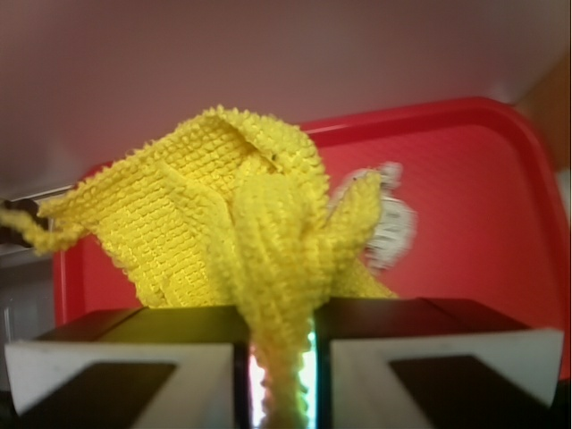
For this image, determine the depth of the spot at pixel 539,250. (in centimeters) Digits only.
22.4

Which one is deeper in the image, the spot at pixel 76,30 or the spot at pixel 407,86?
spot at pixel 407,86

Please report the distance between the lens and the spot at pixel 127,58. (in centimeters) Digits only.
17.6

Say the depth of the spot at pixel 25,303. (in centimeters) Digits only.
24.7

